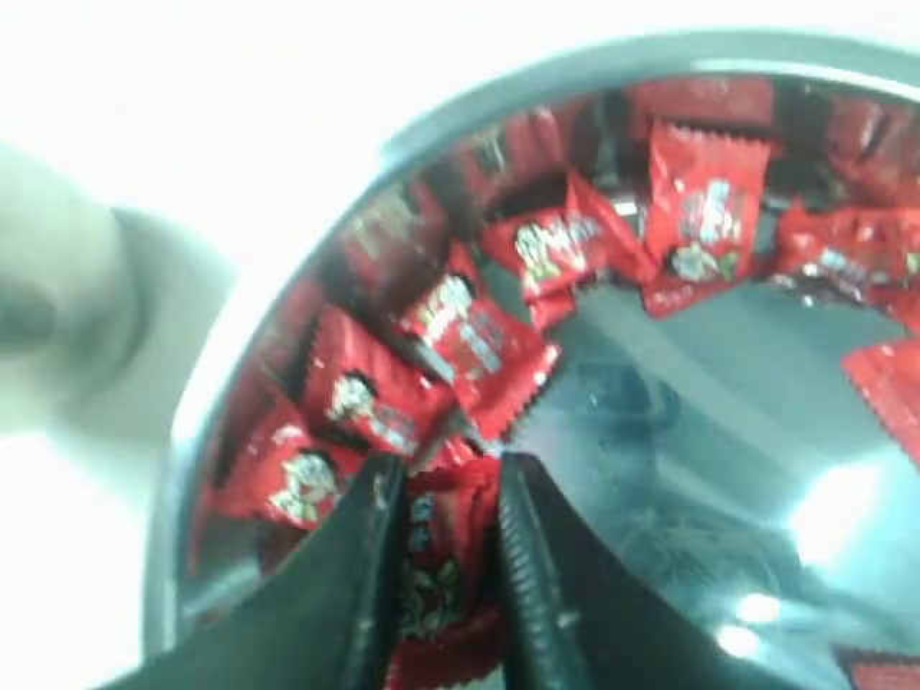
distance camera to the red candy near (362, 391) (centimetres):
16.4
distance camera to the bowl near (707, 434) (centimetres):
16.8
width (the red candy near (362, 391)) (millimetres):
23
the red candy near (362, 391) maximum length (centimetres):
3.3
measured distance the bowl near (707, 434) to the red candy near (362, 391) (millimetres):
82
